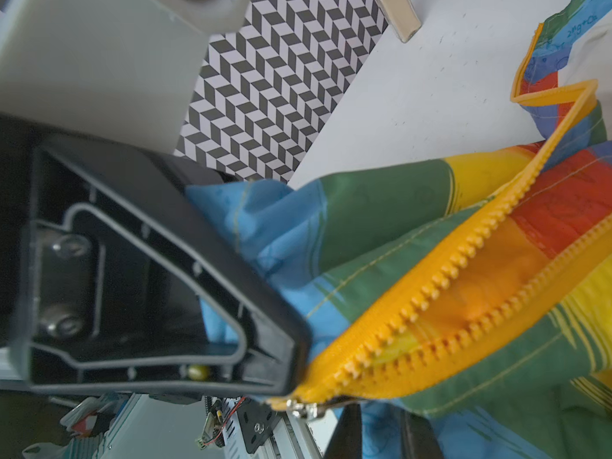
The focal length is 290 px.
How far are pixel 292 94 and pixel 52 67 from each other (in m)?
0.617

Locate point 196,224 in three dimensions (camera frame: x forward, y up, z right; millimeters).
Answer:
(84, 1, -27)

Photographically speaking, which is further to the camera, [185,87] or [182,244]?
[185,87]

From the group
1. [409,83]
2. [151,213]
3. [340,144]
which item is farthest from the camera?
[340,144]

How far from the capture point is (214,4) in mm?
101

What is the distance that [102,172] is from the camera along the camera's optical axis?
0.088m

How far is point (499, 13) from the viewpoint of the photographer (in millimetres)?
402

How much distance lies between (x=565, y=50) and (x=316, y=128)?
1.678 ft

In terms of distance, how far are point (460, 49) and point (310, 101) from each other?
0.341 m

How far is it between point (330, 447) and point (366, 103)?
1.995 ft

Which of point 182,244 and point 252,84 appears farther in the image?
point 252,84

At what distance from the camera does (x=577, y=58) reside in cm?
23.9

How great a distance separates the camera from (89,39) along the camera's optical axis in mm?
102

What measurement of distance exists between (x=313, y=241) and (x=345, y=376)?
0.110 feet

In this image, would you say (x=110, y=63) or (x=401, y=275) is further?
(x=110, y=63)

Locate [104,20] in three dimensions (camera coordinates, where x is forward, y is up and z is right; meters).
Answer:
(0.100, 0.054, -0.054)

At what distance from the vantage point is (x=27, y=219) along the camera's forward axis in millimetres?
90

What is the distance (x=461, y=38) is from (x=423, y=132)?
17.7 centimetres

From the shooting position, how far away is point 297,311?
0.073 m

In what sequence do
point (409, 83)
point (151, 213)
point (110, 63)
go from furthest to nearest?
point (409, 83) > point (110, 63) > point (151, 213)

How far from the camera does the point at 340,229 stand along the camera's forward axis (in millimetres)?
82

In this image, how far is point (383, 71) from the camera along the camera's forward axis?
23.50 inches

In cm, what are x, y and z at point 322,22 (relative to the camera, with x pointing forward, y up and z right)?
(64.8, 40.5, 4.5)
